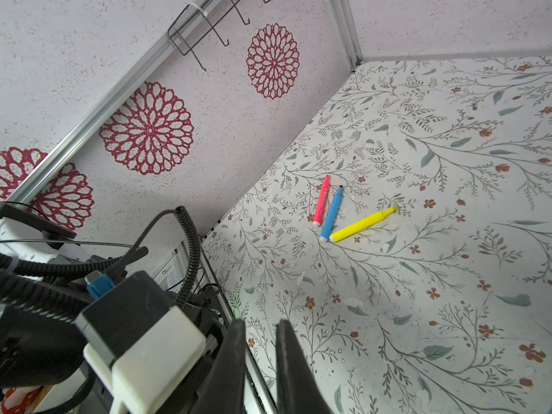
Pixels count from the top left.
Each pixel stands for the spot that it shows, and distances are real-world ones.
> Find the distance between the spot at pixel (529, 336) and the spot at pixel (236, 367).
The distance is about 358 mm.
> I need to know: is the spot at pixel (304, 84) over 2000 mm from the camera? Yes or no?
no
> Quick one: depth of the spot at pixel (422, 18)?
Depth: 549 mm.
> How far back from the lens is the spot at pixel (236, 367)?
Maybe 68 mm.
